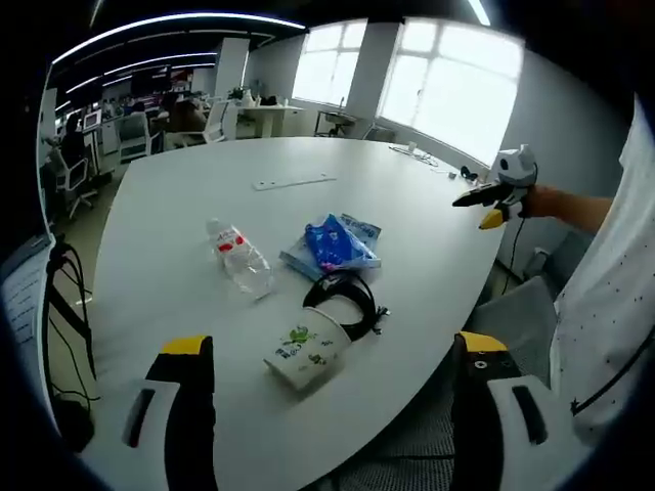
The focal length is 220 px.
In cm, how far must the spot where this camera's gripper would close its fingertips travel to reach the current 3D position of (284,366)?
10.7

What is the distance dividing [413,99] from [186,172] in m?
2.806

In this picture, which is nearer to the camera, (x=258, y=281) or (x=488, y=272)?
(x=258, y=281)

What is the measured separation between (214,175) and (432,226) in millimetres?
702

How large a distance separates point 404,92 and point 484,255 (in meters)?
2.747

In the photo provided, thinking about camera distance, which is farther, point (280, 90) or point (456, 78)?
point (280, 90)

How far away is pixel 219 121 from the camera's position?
2.018 meters

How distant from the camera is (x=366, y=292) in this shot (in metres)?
0.356

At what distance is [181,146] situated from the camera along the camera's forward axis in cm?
179.5

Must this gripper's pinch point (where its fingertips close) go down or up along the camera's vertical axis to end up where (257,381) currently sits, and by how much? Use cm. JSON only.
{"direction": "down", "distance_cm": 11.3}

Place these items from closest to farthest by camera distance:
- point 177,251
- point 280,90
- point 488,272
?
1. point 177,251
2. point 488,272
3. point 280,90

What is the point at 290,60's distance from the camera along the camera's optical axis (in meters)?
3.586

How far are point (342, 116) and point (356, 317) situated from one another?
317.1 cm

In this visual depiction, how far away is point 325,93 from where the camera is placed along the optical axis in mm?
3293

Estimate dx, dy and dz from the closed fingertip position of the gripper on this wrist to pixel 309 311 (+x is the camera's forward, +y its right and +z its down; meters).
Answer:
(0.115, -0.025, 0.028)

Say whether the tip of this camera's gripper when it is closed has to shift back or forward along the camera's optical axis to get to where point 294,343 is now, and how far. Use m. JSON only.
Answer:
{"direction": "forward", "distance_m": 0.080}

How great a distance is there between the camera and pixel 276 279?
13.28 inches

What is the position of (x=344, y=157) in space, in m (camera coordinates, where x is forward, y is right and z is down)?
(0.996, 0.053, -0.420)

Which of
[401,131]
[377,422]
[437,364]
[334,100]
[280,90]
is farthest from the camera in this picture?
[280,90]

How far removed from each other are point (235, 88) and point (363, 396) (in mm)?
4072

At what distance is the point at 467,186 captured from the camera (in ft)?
4.104

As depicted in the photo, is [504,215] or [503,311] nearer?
[504,215]

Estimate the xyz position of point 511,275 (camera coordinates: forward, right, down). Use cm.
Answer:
(191.7, 213.2, 39.1)

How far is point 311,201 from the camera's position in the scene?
566 millimetres

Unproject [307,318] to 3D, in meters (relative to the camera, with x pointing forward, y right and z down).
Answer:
(0.229, -0.029, 0.084)

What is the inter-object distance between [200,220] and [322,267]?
0.966 feet

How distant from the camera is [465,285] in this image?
42.1cm
